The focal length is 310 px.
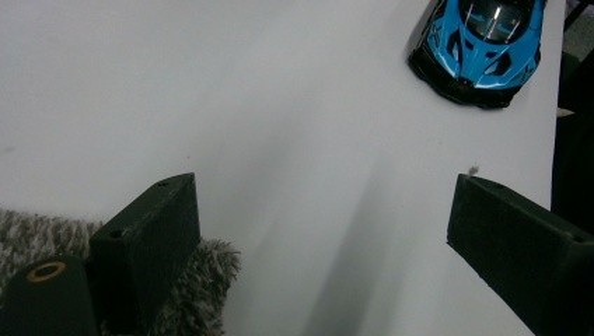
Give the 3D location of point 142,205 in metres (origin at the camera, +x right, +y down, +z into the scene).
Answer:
(-0.038, 0.009, 0.074)

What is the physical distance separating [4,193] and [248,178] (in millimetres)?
106

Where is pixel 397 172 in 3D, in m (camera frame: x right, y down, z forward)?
(0.052, 0.002, 0.160)

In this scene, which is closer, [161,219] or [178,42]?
[161,219]

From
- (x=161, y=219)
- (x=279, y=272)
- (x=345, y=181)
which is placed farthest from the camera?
(x=345, y=181)

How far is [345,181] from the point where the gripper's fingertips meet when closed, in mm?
43

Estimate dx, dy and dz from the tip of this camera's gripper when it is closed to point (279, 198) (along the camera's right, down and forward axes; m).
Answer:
(-0.018, 0.007, 0.033)

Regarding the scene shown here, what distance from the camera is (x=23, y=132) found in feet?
0.47

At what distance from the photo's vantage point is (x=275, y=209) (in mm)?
144

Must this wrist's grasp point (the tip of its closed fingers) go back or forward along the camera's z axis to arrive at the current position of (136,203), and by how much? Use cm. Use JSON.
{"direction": "back", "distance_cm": 3.8}

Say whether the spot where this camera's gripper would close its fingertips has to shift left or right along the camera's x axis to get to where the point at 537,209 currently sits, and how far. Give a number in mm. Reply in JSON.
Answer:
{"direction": "right", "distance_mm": 46}

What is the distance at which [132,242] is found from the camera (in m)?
0.06

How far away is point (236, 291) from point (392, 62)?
0.528 ft

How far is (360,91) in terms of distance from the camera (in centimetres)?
17.9

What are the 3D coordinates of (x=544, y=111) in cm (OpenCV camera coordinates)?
(15.7, -3.6, 19.2)

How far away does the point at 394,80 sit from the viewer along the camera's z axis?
0.610 feet

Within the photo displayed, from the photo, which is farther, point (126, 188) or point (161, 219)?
point (126, 188)

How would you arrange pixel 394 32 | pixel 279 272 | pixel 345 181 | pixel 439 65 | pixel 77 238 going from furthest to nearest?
pixel 394 32 > pixel 439 65 > pixel 345 181 > pixel 279 272 > pixel 77 238

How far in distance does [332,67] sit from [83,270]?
0.16 meters

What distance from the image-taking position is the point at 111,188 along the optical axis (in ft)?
0.46

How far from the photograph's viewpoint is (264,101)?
16.8cm

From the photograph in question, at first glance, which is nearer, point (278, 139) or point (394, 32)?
point (278, 139)

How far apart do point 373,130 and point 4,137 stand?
0.18 metres

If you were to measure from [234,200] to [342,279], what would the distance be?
0.199 ft

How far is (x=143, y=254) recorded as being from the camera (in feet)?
0.22

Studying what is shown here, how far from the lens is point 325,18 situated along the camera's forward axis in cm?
20.2

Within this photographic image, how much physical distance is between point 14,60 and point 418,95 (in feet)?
0.74
